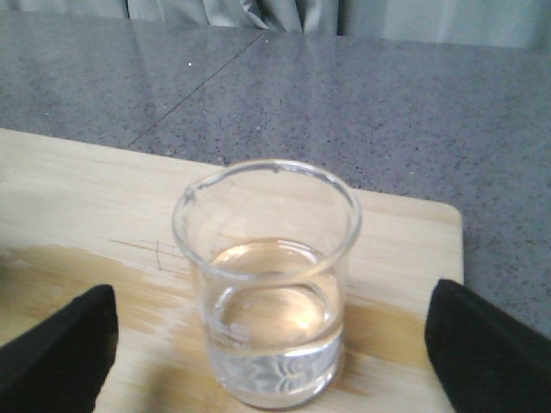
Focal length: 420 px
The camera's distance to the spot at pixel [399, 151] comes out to 287 millimetres.
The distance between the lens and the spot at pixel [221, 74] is 413 millimetres.
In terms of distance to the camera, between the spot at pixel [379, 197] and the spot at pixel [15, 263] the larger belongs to the spot at pixel [379, 197].
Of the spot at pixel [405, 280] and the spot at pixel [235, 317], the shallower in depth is the spot at pixel [235, 317].
